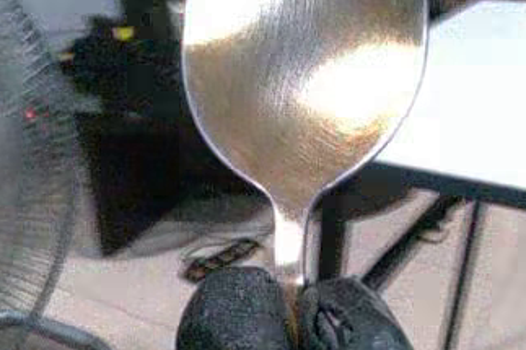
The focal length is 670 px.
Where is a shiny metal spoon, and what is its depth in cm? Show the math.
Pixel: (305, 15)
Edges: (186, 80), (419, 80)
Apparent size = 419 − 186 = 233 px
Real size ≈ 4.1 cm
Depth = focal length × real size / apparent size = 670 × 4.1 / 233 = 11.8 cm
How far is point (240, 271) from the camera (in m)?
0.098
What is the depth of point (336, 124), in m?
0.117
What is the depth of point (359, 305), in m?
0.081
